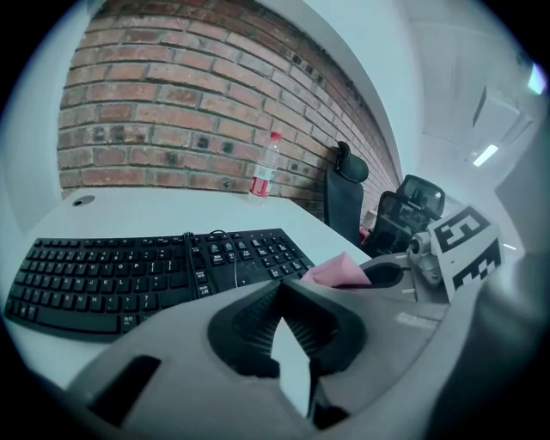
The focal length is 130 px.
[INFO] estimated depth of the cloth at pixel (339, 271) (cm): 14
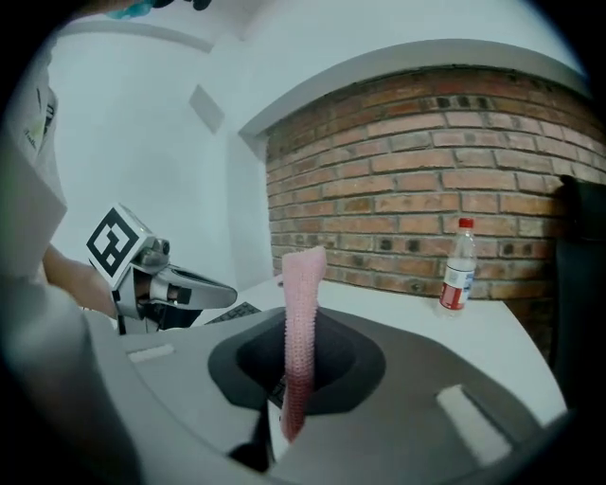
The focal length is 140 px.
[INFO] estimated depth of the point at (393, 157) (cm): 34
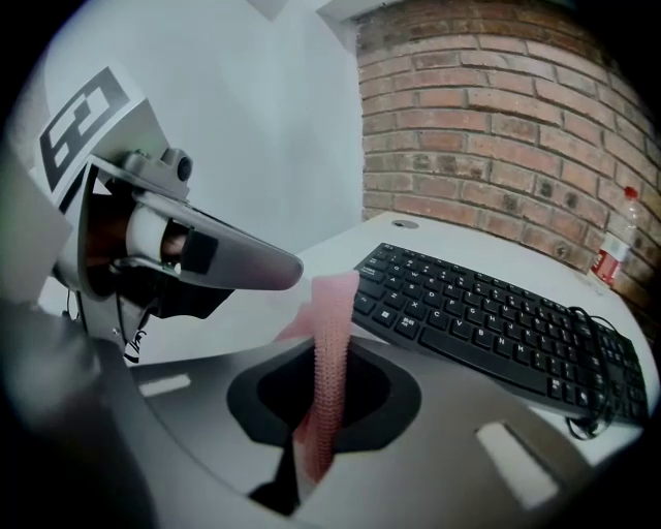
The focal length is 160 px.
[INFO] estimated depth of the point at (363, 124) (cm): 39
